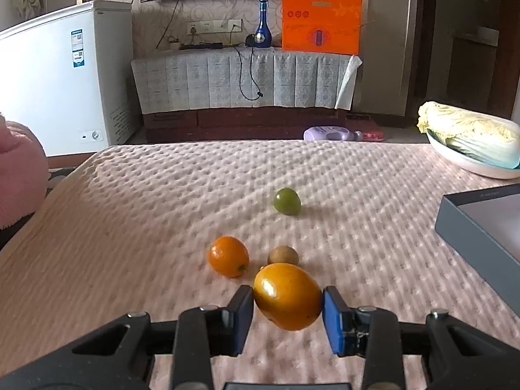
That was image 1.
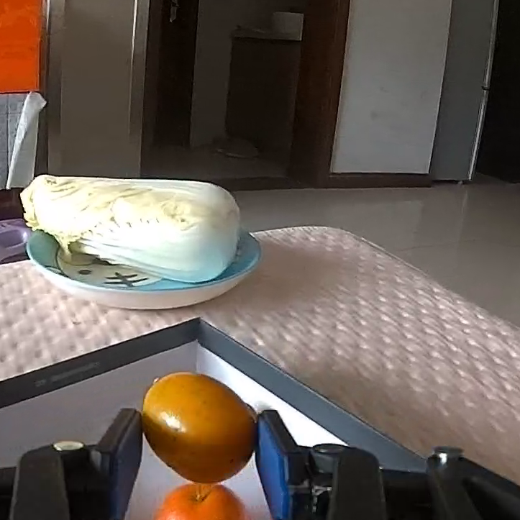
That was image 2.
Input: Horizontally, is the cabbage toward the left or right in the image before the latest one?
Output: right
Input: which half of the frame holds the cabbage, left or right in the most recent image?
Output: left
